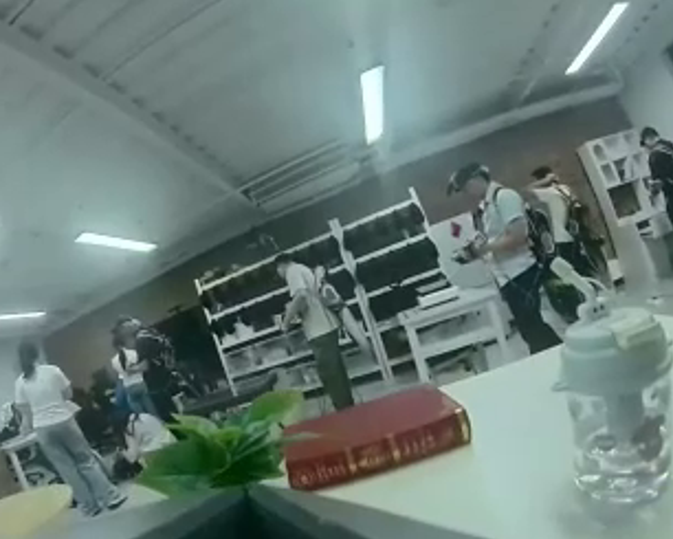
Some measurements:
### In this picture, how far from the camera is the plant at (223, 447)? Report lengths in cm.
25.6 centimetres, roughly.

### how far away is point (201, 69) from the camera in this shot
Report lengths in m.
About 2.079 metres.

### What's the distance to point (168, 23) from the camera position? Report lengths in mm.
About 1602 millimetres.

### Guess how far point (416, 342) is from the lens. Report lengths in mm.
I'd say 1960 millimetres.

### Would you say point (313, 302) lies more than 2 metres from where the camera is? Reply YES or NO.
YES.

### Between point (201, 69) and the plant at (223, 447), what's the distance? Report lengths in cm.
I'd say 254.5 centimetres.

